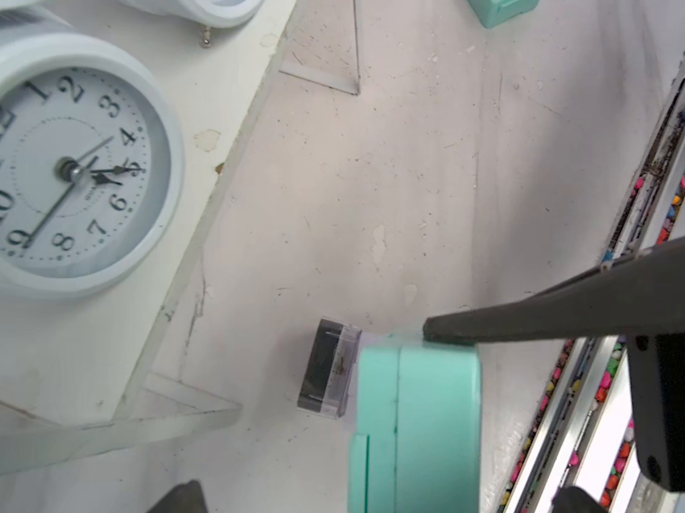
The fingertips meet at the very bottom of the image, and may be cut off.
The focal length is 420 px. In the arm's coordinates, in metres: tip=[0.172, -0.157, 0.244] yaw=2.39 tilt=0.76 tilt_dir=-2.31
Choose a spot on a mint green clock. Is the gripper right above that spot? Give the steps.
Mint green clock: pixel (417, 472)
Going straight down, the gripper lands at: (385, 505)
Offset right in the picture ≈ 0.008 m
Offset up in the picture ≈ 0.008 m
Picture right, in the arm's axes = (cos(yaw), sin(yaw)) = (cos(2.39), sin(2.39)) = (-0.731, 0.683)
Picture up, in the arm's axes = (-sin(yaw), cos(yaw)) = (-0.683, -0.731)
Move = offset right * picture right + offset up * picture up = 0.008 * (-0.731, 0.683) + 0.008 * (-0.683, -0.731) = (-0.011, 0.000) m
New position = tip + move = (0.172, -0.157) + (-0.011, 0.000) = (0.161, -0.157) m
Length of the move = sqrt((-0.011)^2 + 0.000^2) = 0.011 m
Lined up (within 0.02 m)? 0.011 < 0.02, so yes
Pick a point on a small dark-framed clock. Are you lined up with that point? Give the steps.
Small dark-framed clock: pixel (330, 371)
Going straight down, the gripper lands at: (385, 505)
Offset right in the picture ≈ -0.039 m
Offset up in the picture ≈ 0.044 m
Picture right, in the arm's axes = (cos(yaw), sin(yaw)) = (cos(2.39), sin(2.39)) = (-0.731, 0.683)
Picture up, in the arm's axes = (-sin(yaw), cos(yaw)) = (-0.683, -0.731)
Move = offset right * picture right + offset up * picture up = -0.039 * (-0.731, 0.683) + 0.044 * (-0.683, -0.731) = (-0.002, -0.059) m
New position = tip + move = (0.172, -0.157) + (-0.002, -0.059) = (0.170, -0.216) m
Length of the move = sqrt((-0.002)^2 + (-0.059)^2) = 0.059 m
Lined up (within 0.02 m)? 0.059 >= 0.02, so no
